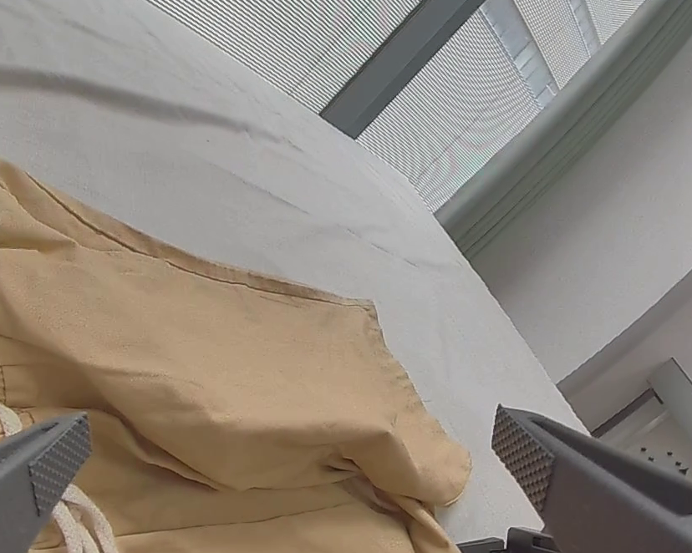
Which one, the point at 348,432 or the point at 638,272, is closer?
the point at 348,432

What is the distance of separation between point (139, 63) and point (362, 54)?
1030 millimetres

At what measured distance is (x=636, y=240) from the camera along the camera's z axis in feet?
6.05

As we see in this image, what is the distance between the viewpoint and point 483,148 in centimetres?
186.9

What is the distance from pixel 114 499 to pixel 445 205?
190.6 cm

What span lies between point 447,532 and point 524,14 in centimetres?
169.4

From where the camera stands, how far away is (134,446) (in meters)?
0.18

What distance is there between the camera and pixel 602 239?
76.26 inches

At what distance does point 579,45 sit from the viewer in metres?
1.65

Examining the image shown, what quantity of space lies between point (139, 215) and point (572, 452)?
34.7 cm

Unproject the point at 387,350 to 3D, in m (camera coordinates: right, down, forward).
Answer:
(0.049, 0.088, 0.521)

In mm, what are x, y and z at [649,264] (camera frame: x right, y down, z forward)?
(1386, -11, 1798)

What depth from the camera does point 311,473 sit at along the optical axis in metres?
0.28

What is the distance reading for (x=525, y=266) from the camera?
2.14m

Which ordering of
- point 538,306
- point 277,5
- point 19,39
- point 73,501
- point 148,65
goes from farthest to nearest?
point 538,306, point 277,5, point 148,65, point 19,39, point 73,501

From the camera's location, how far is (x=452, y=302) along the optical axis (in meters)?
0.91

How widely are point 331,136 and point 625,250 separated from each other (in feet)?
5.03

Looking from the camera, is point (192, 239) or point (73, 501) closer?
point (73, 501)

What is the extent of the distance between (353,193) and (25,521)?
88.3 cm

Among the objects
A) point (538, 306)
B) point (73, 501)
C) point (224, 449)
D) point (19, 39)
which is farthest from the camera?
point (538, 306)

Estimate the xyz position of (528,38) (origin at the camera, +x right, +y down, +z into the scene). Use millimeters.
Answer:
(754, -907, 1508)

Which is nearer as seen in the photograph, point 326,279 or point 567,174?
point 326,279

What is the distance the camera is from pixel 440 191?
1.96 meters
